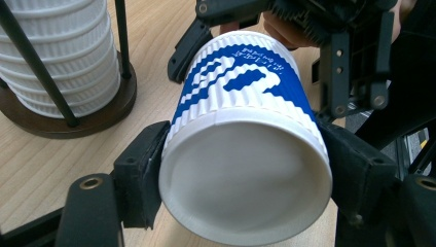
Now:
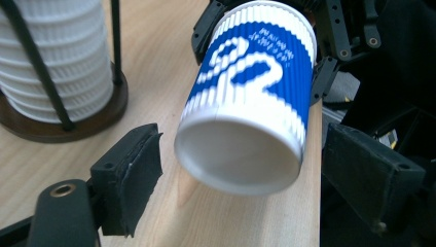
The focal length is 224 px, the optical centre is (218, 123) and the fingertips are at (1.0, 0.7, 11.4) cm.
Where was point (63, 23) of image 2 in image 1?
[57, 15]
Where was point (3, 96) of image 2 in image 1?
[10, 89]
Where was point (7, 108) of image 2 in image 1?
[14, 102]
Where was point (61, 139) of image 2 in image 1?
[66, 135]
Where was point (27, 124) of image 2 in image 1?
[33, 119]
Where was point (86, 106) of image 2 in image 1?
[91, 102]
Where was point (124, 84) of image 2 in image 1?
[133, 78]
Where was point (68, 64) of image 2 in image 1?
[67, 59]
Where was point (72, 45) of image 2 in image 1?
[70, 39]
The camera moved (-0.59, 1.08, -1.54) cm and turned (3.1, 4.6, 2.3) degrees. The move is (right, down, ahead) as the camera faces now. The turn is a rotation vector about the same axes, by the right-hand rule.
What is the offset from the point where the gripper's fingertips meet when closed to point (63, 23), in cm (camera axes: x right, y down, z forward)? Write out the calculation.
Match in image 1: (57, 15)
Lens distortion: small
With the camera's turn undone = (57, 15) rotated by (-3.1, -4.6, -2.3) degrees = (28, 30)
Disparity in x = 28 - 63 = -35 px
Pixels from centre = 28 - 218 = -190 px
Depth = (focal length × move right - pixels from centre × move ahead) / disparity = (224 × (-0.59) - (-190) × (-1.54)) / (-35) = (-132.16 - 292.6) / (-35) = -424.76 / (-35) = 12.1 cm
Right of the camera ≈ -8.5 cm
Down from the camera ≈ -5.5 cm
From the fingertips = (right, down, depth) - fingertips = (-8.5, -5.5, 12.1) - (1.0, 0.7, 11.4) = (-9.5, -6.2, 0.7) cm
Between the fingers? no
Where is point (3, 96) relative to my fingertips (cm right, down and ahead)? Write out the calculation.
Match in image 1: (10, 89)
Lens distortion: small
With the camera's turn undone = (10, 89) rotated by (-3.1, -4.6, -2.3) degrees = (-26, 108)
Disparity in x = -26 - 3 = -29 px
Pixels from centre = -26 - 218 = -244 px
Depth = (focal length × move right - pixels from centre × move ahead) / disparity = (224 × (-0.59) - (-244) × (-1.54)) / (-29) = (-132.16 - 375.76) / (-29) = -507.92 / (-29) = 17.5 cm
Right of the camera ≈ -17.0 cm
Down from the camera ≈ -2.2 cm
From the fingertips = (right, down, depth) - fingertips = (-17.0, -2.2, 17.5) - (1.0, 0.7, 11.4) = (-18.0, -2.9, 6.1) cm
Between the fingers? no
